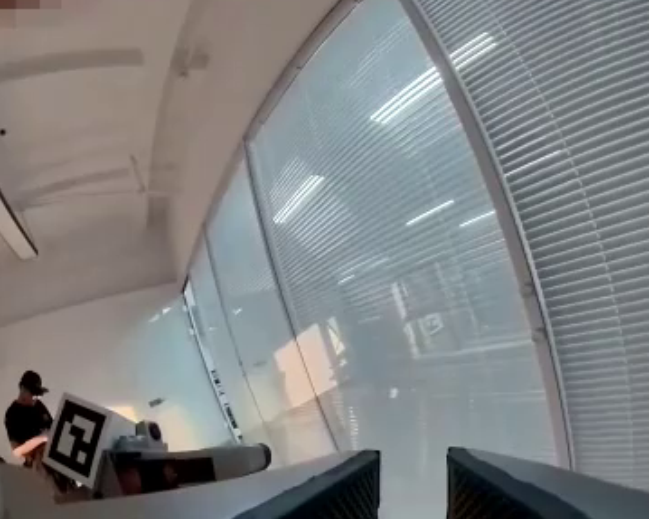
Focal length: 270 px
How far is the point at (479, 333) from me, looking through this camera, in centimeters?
Roughly 58.9 cm from the viewpoint.
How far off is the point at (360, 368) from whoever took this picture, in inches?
About 38.8 in from the camera.
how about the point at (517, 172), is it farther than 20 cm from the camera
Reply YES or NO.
YES
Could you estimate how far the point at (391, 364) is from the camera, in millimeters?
852 mm.
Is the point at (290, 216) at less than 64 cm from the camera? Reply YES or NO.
NO
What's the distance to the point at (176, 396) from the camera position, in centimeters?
It's 338.9 cm away.
